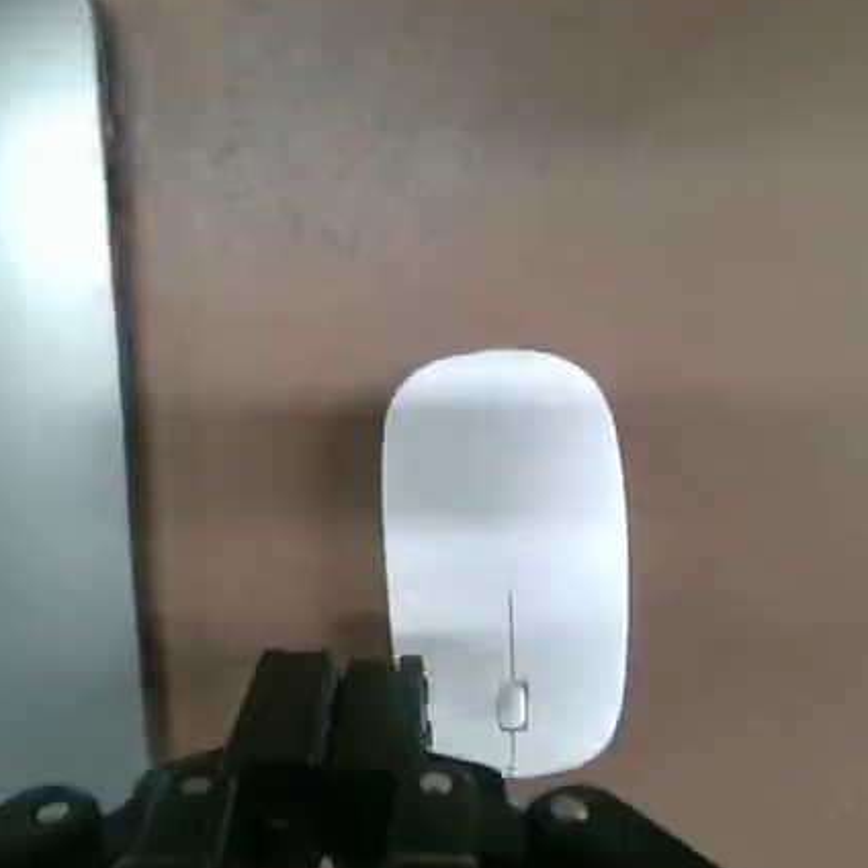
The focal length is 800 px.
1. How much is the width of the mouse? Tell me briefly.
Just about 60 mm.
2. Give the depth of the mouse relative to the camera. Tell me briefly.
Depth: 194 mm.
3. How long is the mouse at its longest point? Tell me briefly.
It's about 110 mm long.
